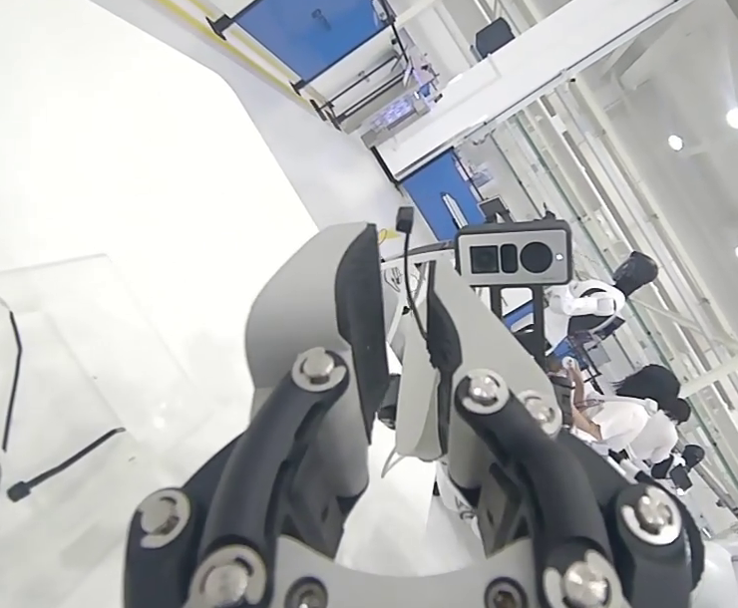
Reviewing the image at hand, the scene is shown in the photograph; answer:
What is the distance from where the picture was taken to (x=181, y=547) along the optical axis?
7.1cm

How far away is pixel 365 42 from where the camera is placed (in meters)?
4.088

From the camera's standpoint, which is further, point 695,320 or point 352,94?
point 695,320

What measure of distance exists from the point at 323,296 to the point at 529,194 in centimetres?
641.5

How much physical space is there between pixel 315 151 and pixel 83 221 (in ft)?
12.511

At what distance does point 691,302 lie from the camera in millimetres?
5414

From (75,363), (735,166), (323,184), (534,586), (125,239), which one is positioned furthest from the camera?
(735,166)

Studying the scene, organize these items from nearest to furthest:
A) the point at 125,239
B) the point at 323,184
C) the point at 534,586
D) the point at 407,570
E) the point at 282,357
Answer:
1. the point at 534,586
2. the point at 282,357
3. the point at 125,239
4. the point at 407,570
5. the point at 323,184

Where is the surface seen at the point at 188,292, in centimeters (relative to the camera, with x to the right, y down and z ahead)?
(-12.8, -0.9, 34.9)

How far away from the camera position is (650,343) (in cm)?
570.9

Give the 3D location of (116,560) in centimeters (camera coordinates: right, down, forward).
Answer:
(-10.5, 10.6, 20.8)

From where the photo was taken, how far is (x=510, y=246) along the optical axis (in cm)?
26.3

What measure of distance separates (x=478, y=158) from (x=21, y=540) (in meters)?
6.273

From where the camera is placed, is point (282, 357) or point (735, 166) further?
point (735, 166)

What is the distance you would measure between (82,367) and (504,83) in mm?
4708

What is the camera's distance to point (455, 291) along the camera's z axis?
118 millimetres

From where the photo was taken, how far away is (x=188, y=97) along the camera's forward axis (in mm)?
522

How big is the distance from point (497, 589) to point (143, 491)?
21.8 centimetres

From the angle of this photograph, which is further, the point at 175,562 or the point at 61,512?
the point at 61,512

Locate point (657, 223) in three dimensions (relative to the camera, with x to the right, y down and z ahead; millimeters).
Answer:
(3456, -952, 5378)

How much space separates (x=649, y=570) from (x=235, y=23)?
3756mm

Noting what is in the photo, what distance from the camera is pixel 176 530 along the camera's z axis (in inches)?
2.86

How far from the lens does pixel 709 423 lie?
17.696 ft
